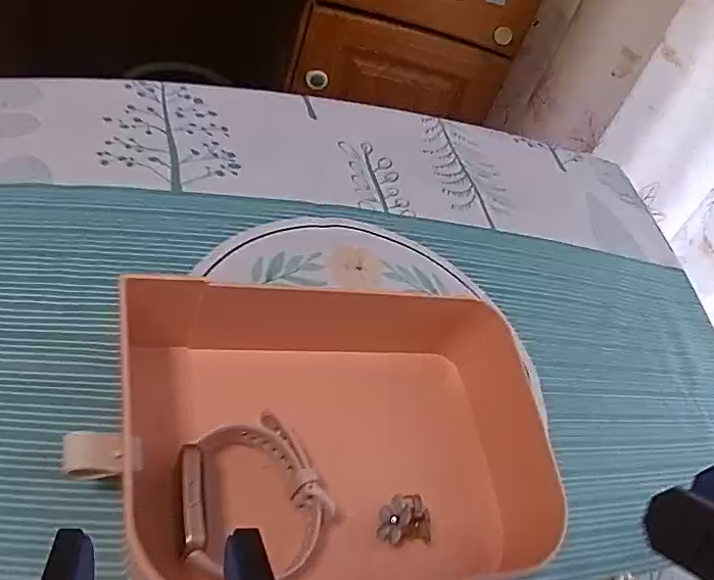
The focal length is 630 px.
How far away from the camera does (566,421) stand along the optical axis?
338 mm

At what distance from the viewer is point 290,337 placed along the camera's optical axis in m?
0.287

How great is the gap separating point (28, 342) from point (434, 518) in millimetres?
200

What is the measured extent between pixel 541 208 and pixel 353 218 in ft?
0.555

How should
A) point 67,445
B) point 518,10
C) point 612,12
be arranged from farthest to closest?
point 518,10 > point 612,12 > point 67,445

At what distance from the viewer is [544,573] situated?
0.897 feet

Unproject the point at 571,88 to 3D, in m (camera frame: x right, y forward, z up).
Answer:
(0.323, 0.840, 0.288)

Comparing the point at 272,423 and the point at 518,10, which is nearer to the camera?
the point at 272,423

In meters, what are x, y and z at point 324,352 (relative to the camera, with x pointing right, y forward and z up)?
(-0.016, 0.302, -0.030)

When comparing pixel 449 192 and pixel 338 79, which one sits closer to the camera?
pixel 449 192

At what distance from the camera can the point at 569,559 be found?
28.3 cm

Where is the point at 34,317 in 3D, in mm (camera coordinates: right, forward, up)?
(-147, 261, -10)

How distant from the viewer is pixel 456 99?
1.015 m

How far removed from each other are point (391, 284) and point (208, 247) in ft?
0.337

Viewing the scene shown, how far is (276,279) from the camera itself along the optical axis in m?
0.325

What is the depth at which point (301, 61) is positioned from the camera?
0.927 meters

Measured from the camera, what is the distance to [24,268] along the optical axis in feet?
0.904

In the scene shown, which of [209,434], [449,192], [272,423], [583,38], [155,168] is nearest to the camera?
[209,434]

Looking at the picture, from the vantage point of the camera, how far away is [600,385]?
14.47 inches

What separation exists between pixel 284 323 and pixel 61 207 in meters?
0.140

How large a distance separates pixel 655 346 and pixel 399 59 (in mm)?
671

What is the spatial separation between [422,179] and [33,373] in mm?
287

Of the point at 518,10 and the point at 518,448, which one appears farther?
the point at 518,10
